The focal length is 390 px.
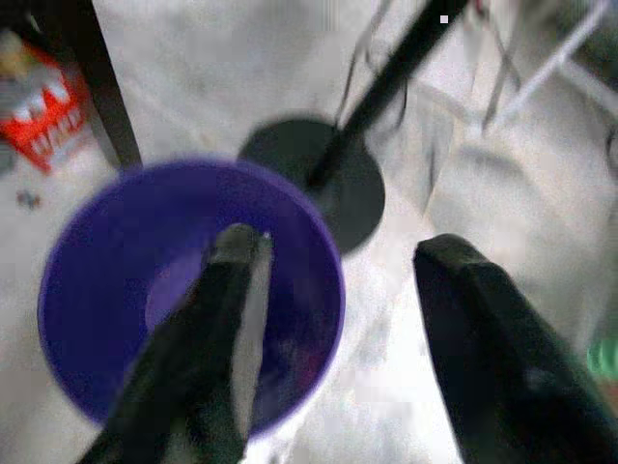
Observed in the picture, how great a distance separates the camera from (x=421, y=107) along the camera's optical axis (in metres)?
0.857

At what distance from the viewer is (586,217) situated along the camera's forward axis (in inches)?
36.41

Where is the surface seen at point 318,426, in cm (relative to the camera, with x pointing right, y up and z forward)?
(2.0, -31.9, 65.0)

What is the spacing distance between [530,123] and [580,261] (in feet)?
1.123

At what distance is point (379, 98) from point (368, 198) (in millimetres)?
295

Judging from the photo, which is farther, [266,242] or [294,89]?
[294,89]

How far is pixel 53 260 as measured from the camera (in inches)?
12.68

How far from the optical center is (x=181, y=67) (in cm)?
72.2

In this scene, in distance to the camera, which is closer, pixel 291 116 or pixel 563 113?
pixel 291 116

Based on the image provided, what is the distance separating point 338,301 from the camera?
1.316 ft

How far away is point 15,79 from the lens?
548 millimetres

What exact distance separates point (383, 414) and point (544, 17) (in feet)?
3.456

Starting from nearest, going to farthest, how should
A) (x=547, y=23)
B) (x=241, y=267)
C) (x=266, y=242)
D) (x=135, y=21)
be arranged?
(x=241, y=267) < (x=266, y=242) < (x=135, y=21) < (x=547, y=23)

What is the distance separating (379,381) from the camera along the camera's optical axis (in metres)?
0.697

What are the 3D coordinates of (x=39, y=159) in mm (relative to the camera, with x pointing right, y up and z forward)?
(-394, 109, 584)

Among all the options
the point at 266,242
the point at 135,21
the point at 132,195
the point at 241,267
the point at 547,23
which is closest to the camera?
the point at 241,267

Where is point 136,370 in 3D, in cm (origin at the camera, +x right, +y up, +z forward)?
(-2.6, -2.1, 6.1)

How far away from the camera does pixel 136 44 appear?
70.8 cm

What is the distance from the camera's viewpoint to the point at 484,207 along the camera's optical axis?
84.9 cm

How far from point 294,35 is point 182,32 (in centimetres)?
22.5

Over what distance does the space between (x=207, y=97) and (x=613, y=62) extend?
3.443 ft

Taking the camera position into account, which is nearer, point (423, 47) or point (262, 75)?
point (423, 47)

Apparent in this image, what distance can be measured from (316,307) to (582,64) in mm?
1042
